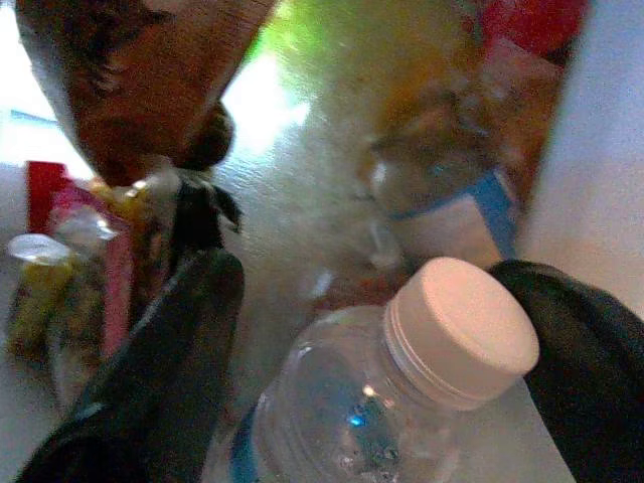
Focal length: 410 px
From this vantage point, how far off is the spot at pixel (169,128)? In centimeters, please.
26.3 cm.
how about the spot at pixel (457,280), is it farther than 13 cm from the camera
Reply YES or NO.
NO.
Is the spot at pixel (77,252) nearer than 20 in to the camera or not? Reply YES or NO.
YES.
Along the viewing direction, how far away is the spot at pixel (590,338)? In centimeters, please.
7.0 cm.
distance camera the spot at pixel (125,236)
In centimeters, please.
28.8 cm.
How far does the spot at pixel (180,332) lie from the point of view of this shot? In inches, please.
2.6 in.
